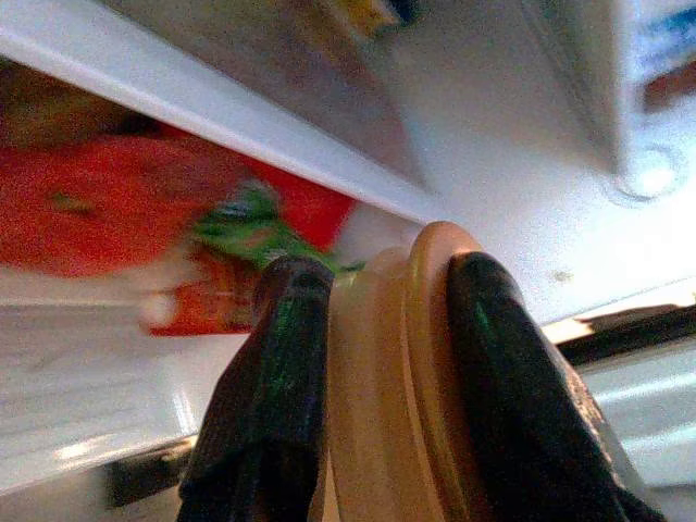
farther one between the surface at [506, 303] and the surface at [650, 221] ... the surface at [650, 221]
nearer of the surface at [70, 454] and the surface at [352, 351] ... the surface at [352, 351]
proximity winner the surface at [507, 335] vs the surface at [601, 165] ... the surface at [507, 335]
camera-to-surface at [378, 339] distance ... 7.7 cm
